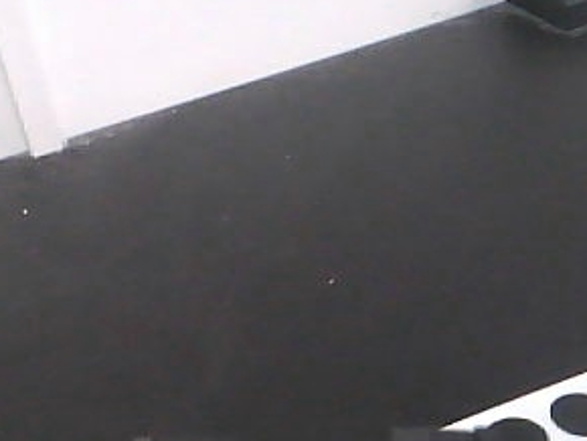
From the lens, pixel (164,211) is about 69.6 centimeters away.
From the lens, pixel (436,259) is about 61.6 centimeters away.
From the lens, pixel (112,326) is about 59.8 centimeters away.
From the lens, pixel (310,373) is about 54.5 centimeters away.
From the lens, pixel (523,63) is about 82.0 centimeters away.
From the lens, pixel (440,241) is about 63.1 centimeters away.
